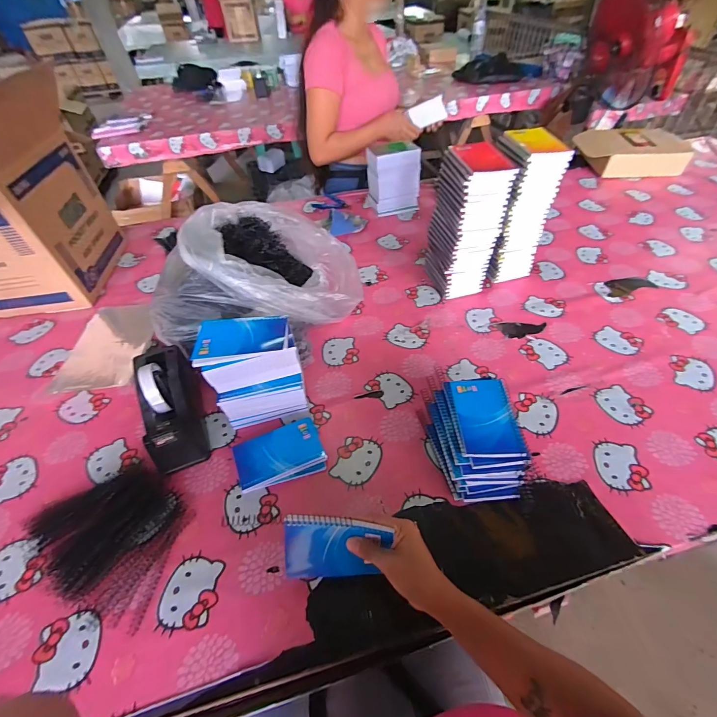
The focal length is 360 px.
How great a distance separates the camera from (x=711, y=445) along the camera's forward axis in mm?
571

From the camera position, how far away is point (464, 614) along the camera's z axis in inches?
15.35

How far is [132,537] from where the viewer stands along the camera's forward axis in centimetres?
52.3

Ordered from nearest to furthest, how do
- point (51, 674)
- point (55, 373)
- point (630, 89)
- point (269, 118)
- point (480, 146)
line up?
point (51, 674) < point (480, 146) < point (55, 373) < point (630, 89) < point (269, 118)

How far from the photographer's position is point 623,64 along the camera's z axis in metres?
1.506

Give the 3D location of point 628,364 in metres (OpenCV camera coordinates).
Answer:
(0.534, 0.014, 0.696)

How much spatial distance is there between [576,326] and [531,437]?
1.074ft

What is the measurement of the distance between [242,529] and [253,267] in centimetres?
44.1

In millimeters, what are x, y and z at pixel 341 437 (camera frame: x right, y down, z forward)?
(-27, 137, 619)

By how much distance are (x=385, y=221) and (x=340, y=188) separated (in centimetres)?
33.1

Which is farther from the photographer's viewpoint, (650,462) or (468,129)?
(468,129)

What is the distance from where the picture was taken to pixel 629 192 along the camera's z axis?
1157mm

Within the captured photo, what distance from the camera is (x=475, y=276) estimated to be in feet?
2.704

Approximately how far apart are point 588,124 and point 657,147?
986mm

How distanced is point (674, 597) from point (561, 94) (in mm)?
2575

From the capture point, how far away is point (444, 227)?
0.767 meters

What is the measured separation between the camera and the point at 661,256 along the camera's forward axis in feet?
3.095

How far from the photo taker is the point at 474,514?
521 mm

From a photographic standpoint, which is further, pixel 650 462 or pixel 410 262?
pixel 410 262

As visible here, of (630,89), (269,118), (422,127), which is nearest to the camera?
(422,127)

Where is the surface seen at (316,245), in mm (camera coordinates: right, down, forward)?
(-89, -244, 809)

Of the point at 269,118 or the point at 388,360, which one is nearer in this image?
the point at 388,360

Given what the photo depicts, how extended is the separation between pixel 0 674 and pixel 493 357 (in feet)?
2.773
